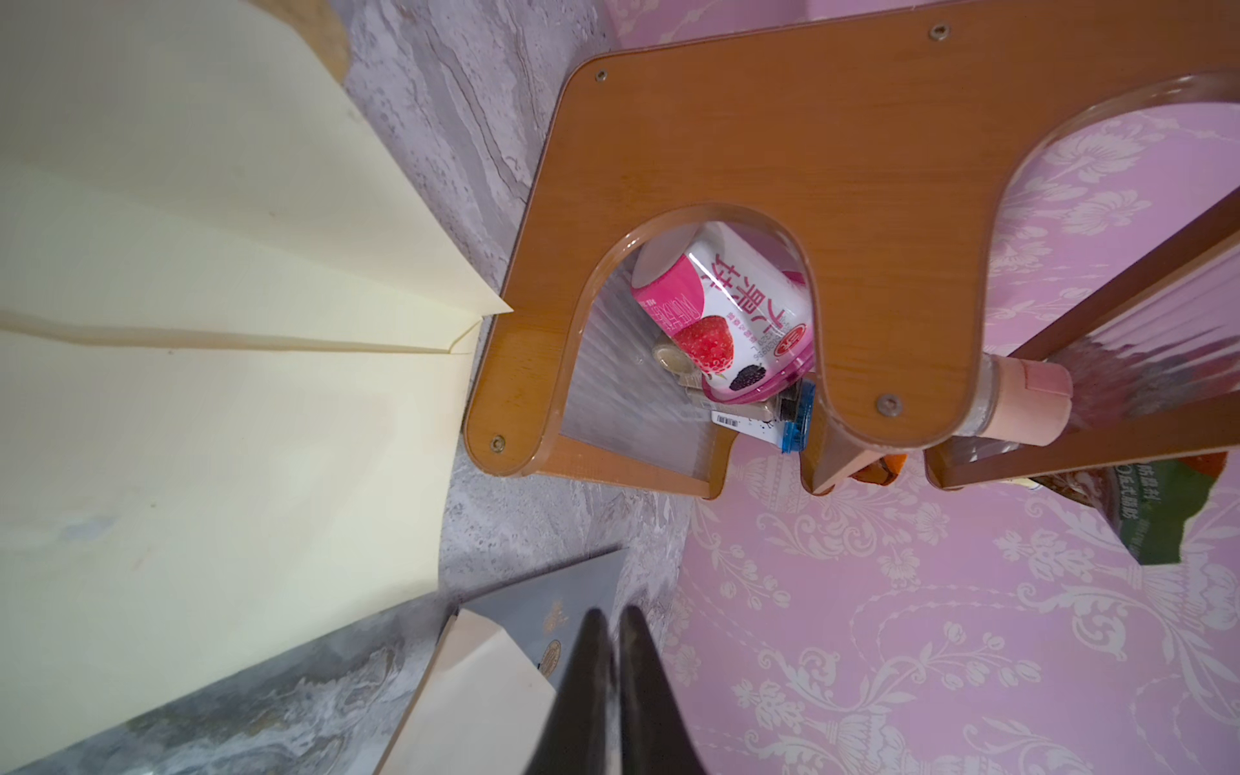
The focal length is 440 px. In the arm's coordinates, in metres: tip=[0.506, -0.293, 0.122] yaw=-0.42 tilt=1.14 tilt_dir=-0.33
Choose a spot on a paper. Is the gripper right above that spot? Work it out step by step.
Paper: at (445, 730)
Where the gripper would land: (316, 499)
Offset right in the image: about 0.022 m
Offset up in the image: about -0.136 m
Image right, in the arm's axes = (cos(yaw), sin(yaw)) = (cos(-0.42), sin(-0.42)) = (0.913, -0.408)
Image up, in the arm's axes = (-sin(yaw), cos(yaw)) = (0.408, 0.913)
Move = offset right * image right + offset up * image up = 0.022 * (0.913, -0.408) + (-0.136) * (0.408, 0.913) = (-0.035, -0.133) m
Goal = tip + move = (0.506, -0.293) + (-0.035, -0.133) = (0.471, -0.426) m
Distance to move = sqrt((-0.035)^2 + (-0.133)^2) = 0.138 m
Lined up (within 0.02 m)? 0.138 >= 0.02, so no
